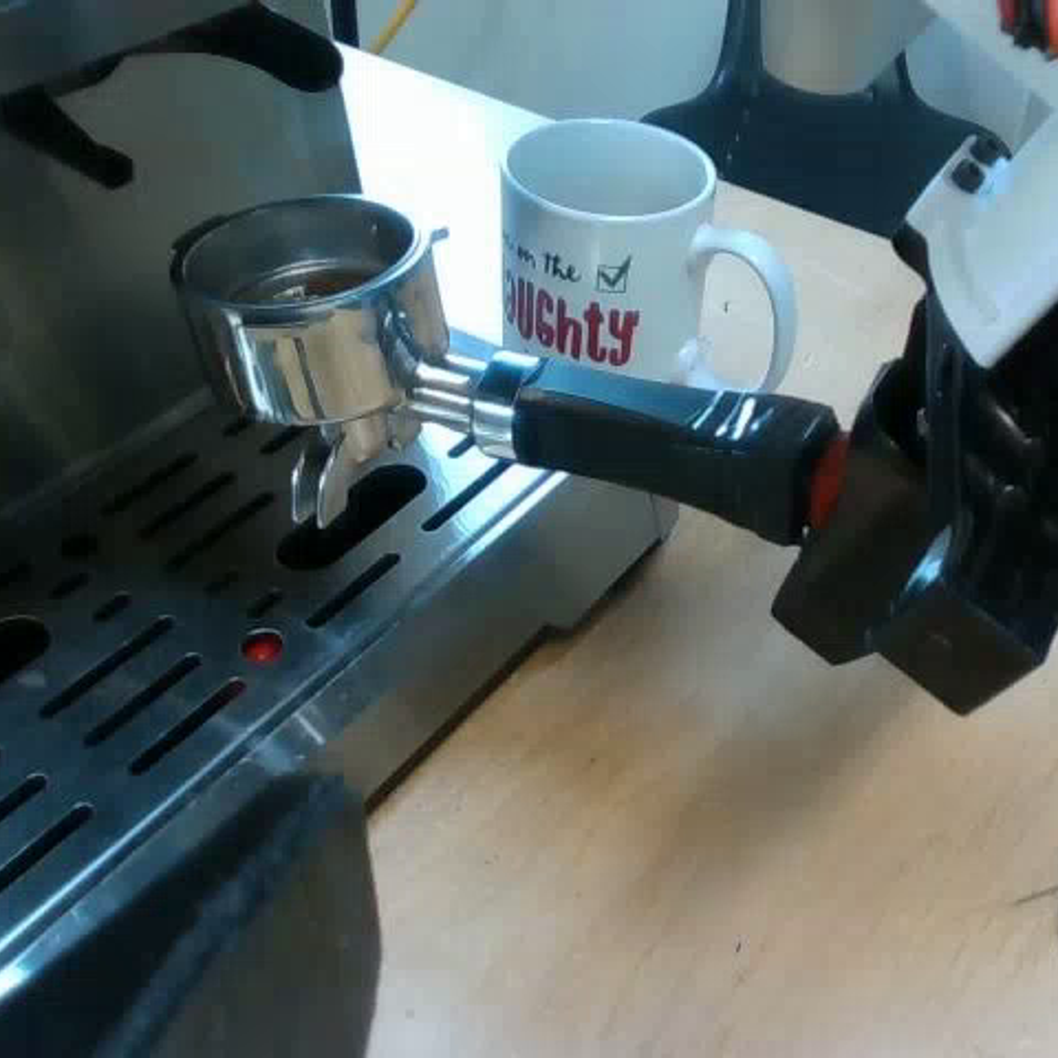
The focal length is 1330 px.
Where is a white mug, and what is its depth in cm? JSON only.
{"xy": [613, 241], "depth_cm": 47.6}
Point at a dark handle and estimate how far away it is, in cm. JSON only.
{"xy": [728, 452], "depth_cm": 27.9}
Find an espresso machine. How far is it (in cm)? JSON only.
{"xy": [173, 649], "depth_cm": 35.4}
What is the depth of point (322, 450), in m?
0.351
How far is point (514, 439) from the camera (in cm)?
31.2
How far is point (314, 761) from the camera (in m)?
0.341
